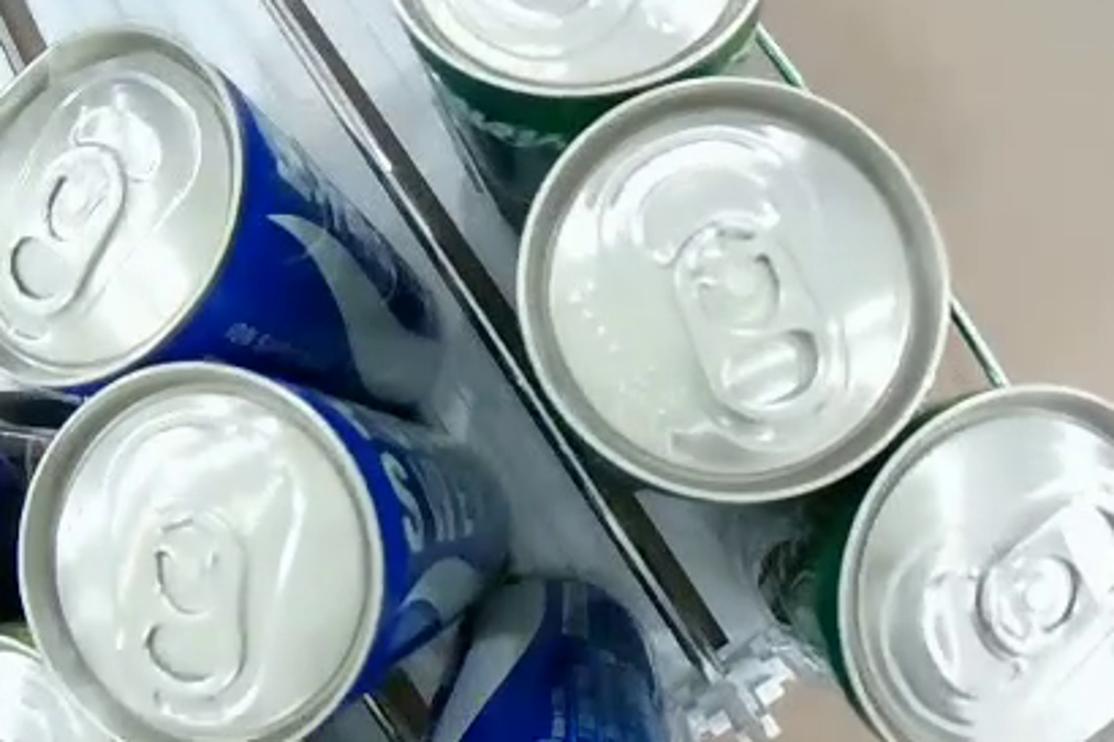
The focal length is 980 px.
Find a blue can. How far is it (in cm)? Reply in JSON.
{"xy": [248, 539], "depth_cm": 11.8}
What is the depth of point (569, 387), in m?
0.116
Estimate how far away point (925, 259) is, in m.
0.110
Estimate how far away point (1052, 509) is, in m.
0.110
